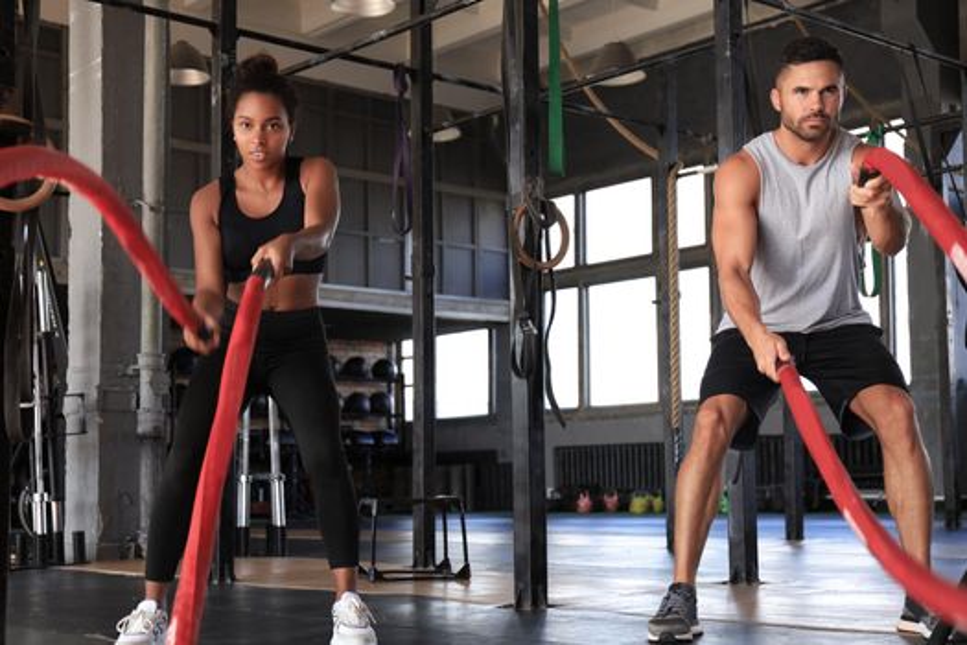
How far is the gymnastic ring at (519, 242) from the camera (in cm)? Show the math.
Edges: (548, 200), (548, 271)
Actual size ≈ 23.0 cm
Apparent size = 271 - 200 = 71 px
Focal length ≈ 1290 px
Depth = focal length · actual size / apparent size = 1290 · 23.0 / 71 = 417.9 cm
